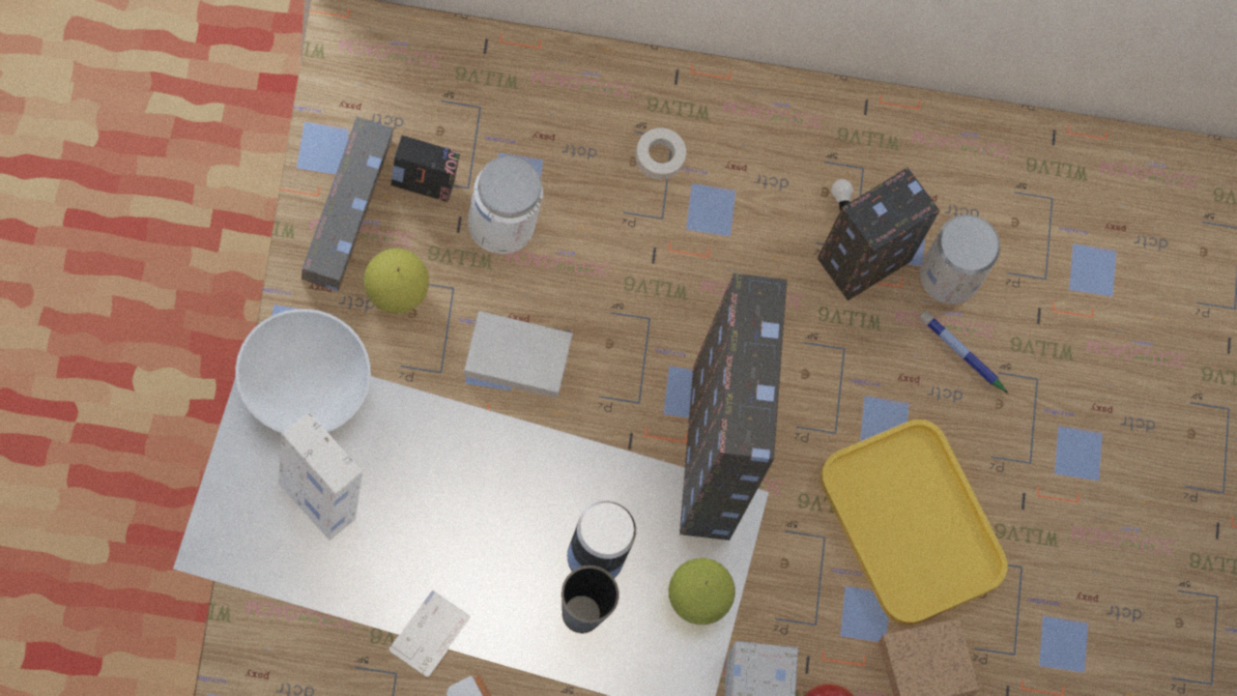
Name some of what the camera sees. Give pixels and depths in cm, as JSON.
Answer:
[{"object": "box", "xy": [877, 233], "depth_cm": 372.9}, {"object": "can", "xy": [960, 259], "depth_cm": 379.2}]

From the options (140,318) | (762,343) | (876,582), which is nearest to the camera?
(762,343)

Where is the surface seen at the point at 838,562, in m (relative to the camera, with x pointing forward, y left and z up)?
(3.772, -0.251, -0.245)

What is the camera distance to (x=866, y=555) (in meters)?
3.776

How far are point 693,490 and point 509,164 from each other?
429mm

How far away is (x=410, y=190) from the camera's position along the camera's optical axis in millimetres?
3857

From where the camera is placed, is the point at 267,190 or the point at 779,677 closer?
the point at 779,677

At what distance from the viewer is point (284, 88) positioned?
4681 millimetres

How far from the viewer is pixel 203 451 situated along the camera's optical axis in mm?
4493

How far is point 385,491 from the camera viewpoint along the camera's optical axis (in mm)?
3737

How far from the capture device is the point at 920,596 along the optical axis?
376.7 centimetres

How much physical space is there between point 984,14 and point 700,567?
2.347ft

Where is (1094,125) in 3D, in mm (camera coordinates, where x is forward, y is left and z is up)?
(3990, -576, 269)

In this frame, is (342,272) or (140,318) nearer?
(342,272)

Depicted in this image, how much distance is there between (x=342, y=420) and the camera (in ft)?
12.223

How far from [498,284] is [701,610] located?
46.2 cm

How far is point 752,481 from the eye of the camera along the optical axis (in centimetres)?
354.8

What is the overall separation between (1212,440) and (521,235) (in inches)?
33.35
